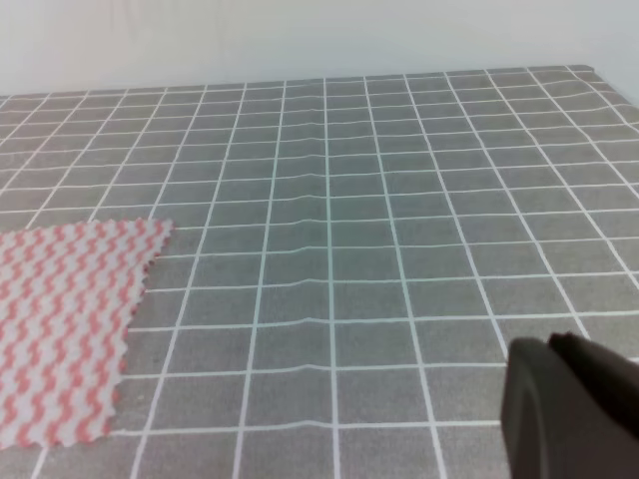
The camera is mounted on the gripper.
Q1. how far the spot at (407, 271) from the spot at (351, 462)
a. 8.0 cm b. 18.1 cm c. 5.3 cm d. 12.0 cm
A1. b. 18.1 cm

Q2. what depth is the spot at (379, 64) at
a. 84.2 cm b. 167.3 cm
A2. a. 84.2 cm

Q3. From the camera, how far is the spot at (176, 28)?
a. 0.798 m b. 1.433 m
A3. a. 0.798 m

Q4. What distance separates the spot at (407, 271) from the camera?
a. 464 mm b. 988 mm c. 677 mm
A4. a. 464 mm

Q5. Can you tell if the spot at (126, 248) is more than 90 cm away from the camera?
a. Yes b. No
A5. b. No

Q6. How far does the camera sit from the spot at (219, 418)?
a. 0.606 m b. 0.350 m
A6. b. 0.350 m

